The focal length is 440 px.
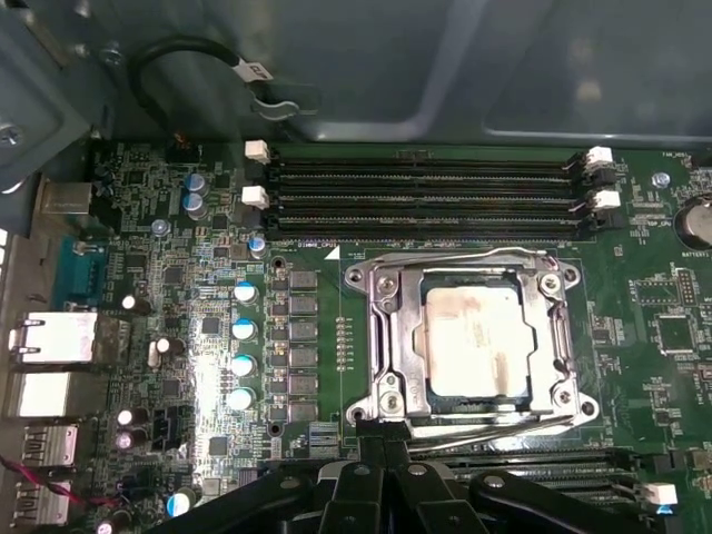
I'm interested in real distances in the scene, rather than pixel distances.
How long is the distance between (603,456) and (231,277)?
168mm

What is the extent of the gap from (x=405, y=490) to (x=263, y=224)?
111 mm

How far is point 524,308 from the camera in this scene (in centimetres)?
18.2

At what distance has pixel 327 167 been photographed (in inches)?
7.71

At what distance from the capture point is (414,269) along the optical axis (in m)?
0.185

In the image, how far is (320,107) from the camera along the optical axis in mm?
185

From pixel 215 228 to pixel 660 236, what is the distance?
202mm

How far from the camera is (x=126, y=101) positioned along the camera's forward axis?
0.166 meters

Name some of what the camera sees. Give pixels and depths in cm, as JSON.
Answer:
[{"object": "socket", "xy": [467, 339], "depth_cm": 17.7}, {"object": "green motherboard", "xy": [656, 368], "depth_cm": 18.7}]

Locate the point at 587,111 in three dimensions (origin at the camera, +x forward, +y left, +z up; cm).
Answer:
(18.6, -9.9, 6.9)

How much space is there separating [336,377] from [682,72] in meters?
0.176

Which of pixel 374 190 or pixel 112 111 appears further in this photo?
pixel 374 190

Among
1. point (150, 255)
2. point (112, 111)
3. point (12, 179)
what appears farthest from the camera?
point (150, 255)

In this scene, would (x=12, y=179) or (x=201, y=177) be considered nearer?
(x=12, y=179)

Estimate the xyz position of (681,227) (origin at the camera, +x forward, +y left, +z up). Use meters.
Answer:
(0.201, -0.150, 0.021)

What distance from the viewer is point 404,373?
0.173 meters

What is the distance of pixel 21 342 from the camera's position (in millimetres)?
144

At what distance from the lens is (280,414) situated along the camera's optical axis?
17.2 centimetres
